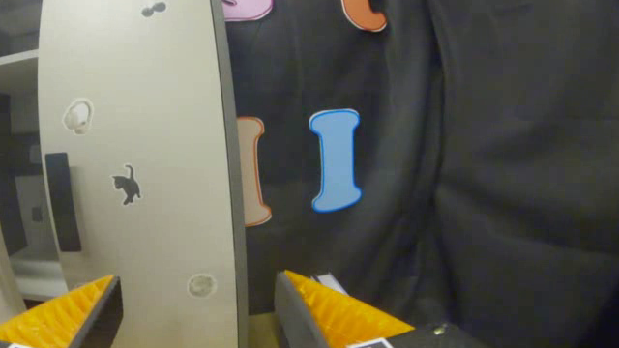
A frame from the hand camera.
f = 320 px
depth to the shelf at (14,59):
28.0 centimetres
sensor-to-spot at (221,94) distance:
38.2 centimetres
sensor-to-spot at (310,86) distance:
77.9 centimetres
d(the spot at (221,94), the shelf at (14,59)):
36.1 centimetres
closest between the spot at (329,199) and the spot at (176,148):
the spot at (176,148)
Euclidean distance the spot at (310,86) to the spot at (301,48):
11.7 centimetres
